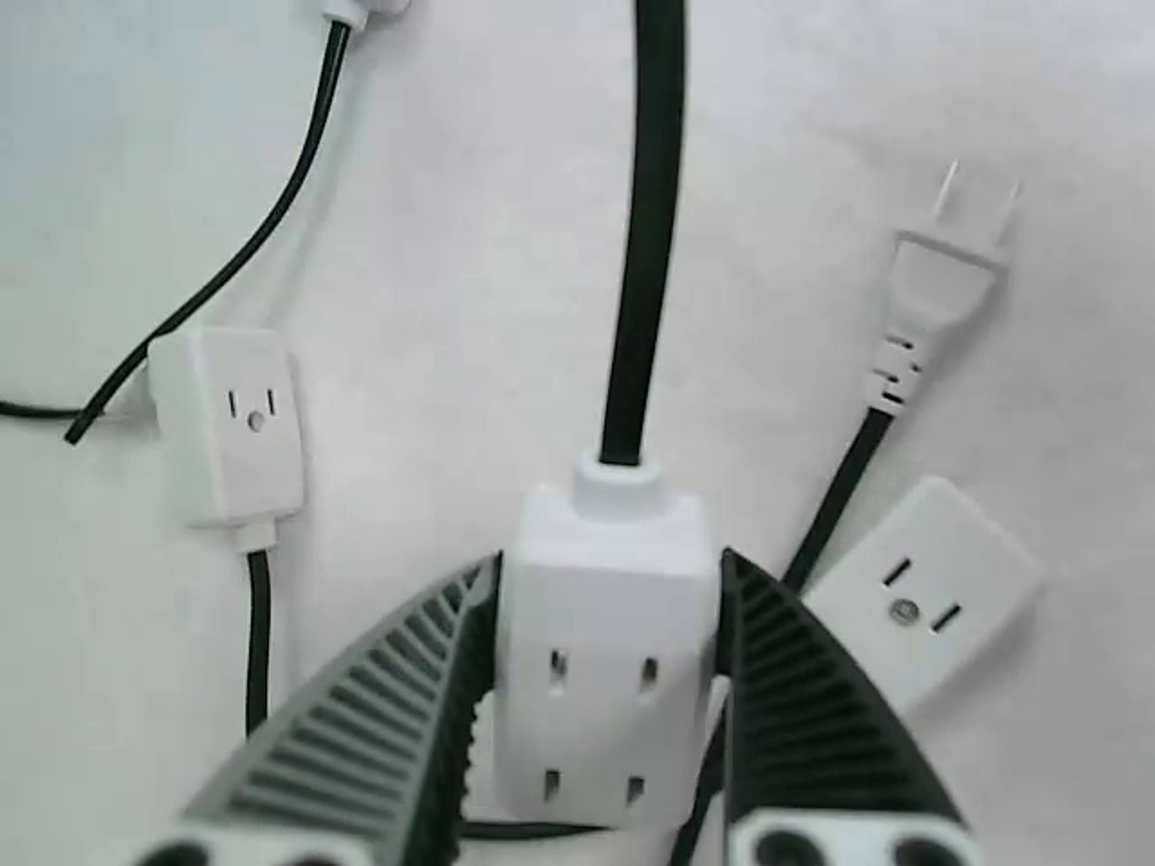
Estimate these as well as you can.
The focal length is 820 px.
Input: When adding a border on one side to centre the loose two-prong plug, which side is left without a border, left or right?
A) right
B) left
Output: B
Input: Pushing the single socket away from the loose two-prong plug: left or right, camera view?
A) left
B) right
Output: A
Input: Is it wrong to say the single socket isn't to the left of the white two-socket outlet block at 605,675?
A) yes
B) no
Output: A
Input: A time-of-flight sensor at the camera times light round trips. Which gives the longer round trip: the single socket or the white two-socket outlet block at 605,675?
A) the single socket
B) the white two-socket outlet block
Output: A
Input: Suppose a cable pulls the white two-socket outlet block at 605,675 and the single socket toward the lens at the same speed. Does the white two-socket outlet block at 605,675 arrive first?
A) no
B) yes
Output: B
